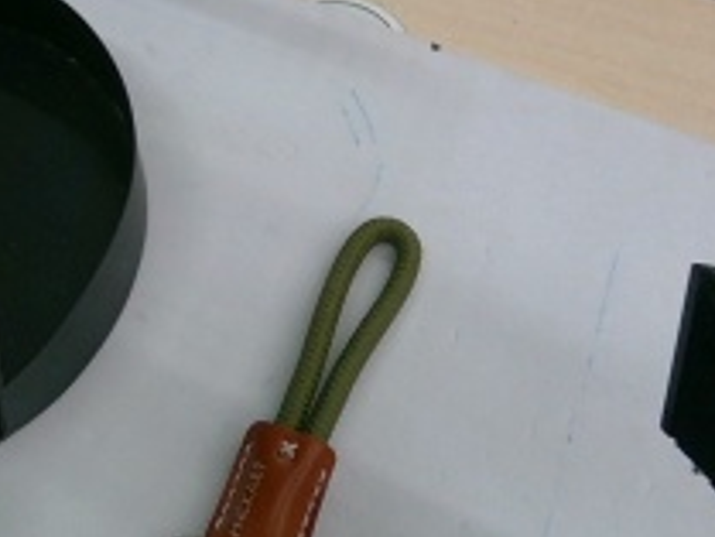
Operator: Find the depth of pixel (114, 94). A rough figure will do. Reply in plain English.
Robot: 21 cm from the camera.
Operator: what depth is pixel (603, 11) at
A rough figure will do. Reply in plain English.
Robot: About 29 cm from the camera.
Operator: How far away from the viewer does pixel (234, 398) sit? A rough figure will do. Reply in plain English.
Robot: Its depth is about 19 cm.
Operator: How far back from the lens is pixel (395, 135)? A rough figure will do. Reply in plain English.
Robot: About 23 cm from the camera.
Operator: What's the distance from my viewpoint to pixel (15, 56)? A rough figure will do. Reply in plain English.
Robot: I'd say 22 cm.
Operator: What's the depth of pixel (552, 374) in this frame? A rough figure will do. Reply in plain English.
Robot: Roughly 21 cm.
Operator: How far from pixel (234, 398) is pixel (395, 135)? A rough figure will do. Reply in plain English.
Robot: About 10 cm apart.
Operator: Compute the depth of pixel (655, 230) in camera coordinates. A rough figure will do. Reply in plain English.
Robot: The depth is 23 cm.
